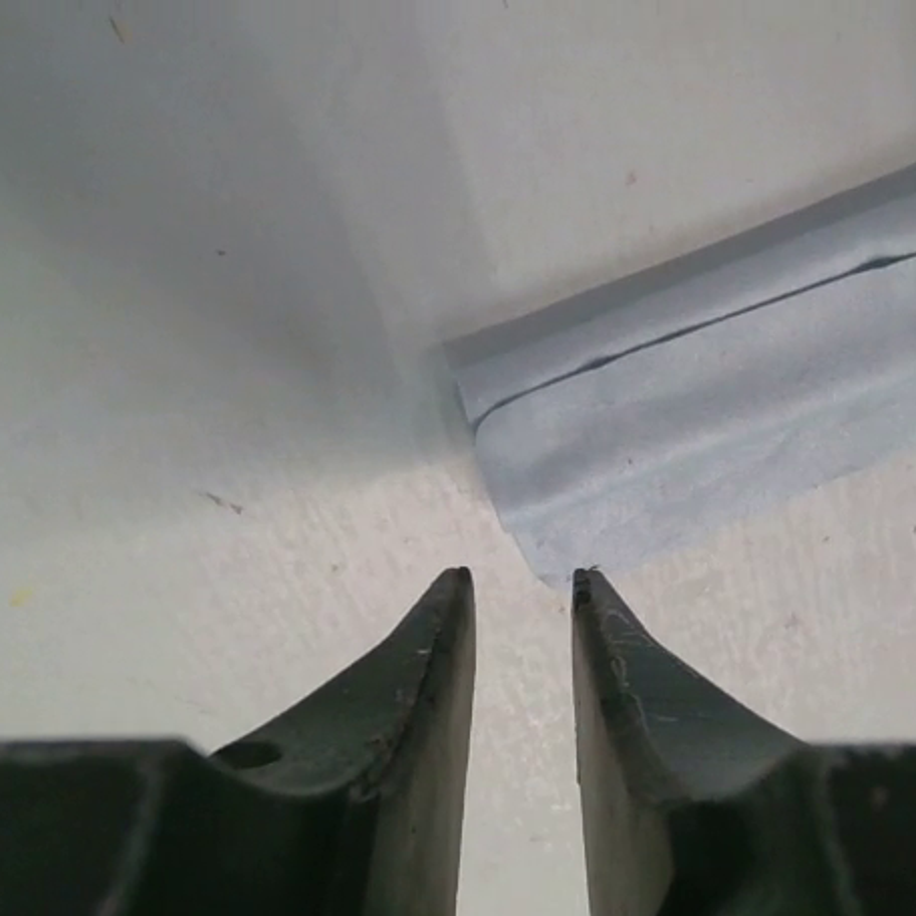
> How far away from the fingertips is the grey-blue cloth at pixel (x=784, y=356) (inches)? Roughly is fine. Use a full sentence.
The gap from the gripper tips to the grey-blue cloth at pixel (x=784, y=356) is around 3 in.
